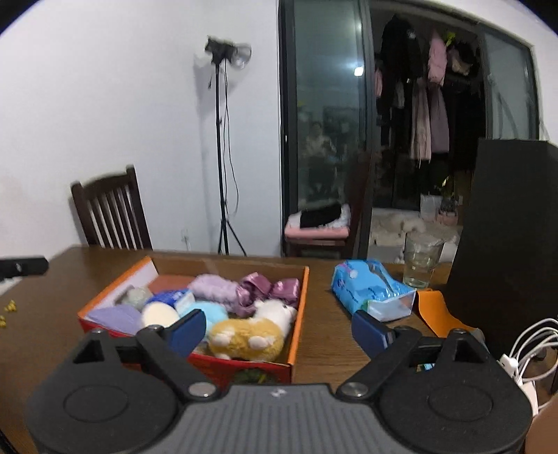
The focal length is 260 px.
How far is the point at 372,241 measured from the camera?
261.2cm

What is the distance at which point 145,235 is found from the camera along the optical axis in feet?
3.846

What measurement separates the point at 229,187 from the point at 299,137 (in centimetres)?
64.2

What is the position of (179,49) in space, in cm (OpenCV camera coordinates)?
(-66.2, -133.9, 122.1)

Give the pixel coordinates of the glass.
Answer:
[420, 260]

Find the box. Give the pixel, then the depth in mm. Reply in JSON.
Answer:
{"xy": [300, 306], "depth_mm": 342}

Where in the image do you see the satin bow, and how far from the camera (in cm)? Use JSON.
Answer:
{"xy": [268, 290], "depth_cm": 42.9}

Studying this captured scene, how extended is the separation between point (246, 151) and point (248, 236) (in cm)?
65.6

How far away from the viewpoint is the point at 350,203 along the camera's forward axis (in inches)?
61.68

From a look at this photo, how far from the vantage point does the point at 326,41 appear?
4.670 feet

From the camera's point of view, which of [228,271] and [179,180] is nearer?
[228,271]

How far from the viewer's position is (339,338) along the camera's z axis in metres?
0.381

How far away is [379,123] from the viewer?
2.864 m

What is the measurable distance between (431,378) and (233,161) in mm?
1896

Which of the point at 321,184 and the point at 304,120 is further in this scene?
the point at 321,184

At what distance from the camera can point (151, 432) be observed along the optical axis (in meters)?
0.038

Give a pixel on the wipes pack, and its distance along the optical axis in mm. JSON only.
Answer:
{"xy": [369, 290], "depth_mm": 410}

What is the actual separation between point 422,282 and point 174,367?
0.527m

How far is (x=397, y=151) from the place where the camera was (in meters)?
2.858

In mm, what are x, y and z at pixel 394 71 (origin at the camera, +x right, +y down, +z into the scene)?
(1174, -1847, 1973)

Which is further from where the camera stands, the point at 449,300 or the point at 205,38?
the point at 205,38
